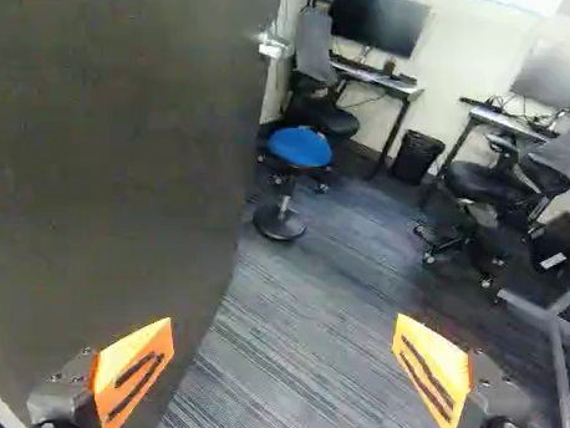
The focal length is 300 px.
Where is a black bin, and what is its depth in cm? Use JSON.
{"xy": [416, 157], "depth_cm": 268.7}
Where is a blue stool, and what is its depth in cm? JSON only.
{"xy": [299, 147], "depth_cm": 142.7}
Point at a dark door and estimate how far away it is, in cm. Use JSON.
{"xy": [82, 132], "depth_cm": 27.6}
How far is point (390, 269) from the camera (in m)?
1.770
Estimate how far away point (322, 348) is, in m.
1.264
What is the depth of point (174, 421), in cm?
95.0
